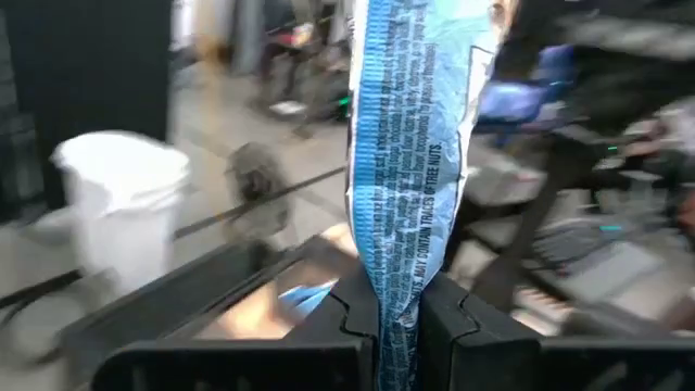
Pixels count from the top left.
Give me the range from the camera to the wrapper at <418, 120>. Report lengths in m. Close to 0.07m.
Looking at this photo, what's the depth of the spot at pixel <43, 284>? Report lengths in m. Estimated at 1.51m.
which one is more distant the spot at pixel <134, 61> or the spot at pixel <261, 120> the spot at pixel <261, 120>
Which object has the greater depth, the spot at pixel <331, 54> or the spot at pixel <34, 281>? The spot at pixel <331, 54> is deeper.
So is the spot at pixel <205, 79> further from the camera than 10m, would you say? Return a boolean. false
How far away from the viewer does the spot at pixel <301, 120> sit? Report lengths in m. Close to 4.65m.
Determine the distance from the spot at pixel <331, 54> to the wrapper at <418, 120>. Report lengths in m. Somewhere around 5.09m.
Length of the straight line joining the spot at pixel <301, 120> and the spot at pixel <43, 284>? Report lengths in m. 3.51m
